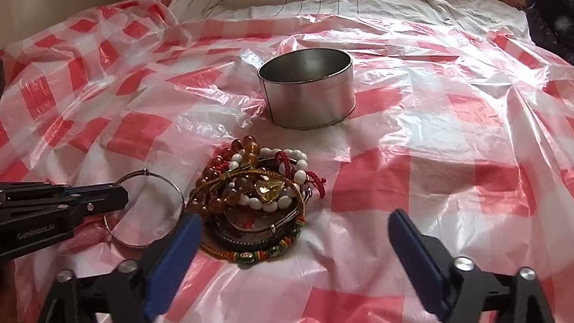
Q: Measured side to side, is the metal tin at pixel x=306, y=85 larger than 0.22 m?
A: no
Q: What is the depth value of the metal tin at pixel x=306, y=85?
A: 0.218 m
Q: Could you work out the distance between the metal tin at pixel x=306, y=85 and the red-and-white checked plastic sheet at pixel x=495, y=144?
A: 0.185 m
